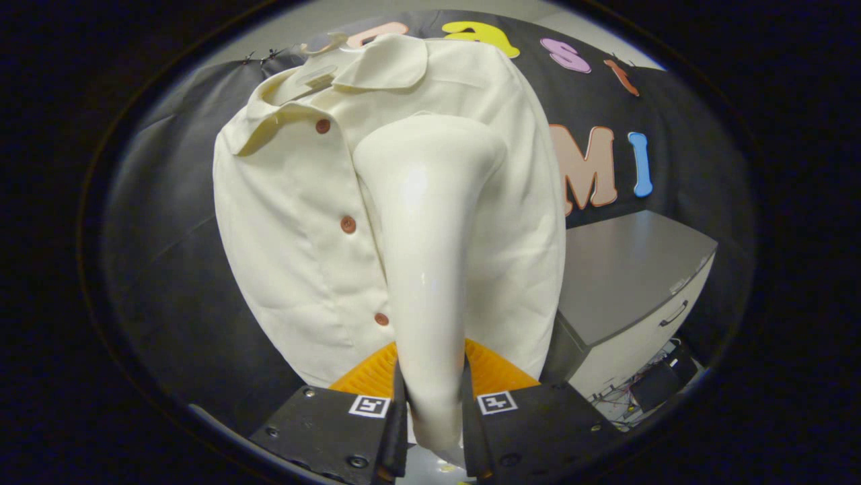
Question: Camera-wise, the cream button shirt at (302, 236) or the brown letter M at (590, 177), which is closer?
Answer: cream button shirt

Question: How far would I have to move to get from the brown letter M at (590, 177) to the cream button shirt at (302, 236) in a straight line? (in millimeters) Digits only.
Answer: 700

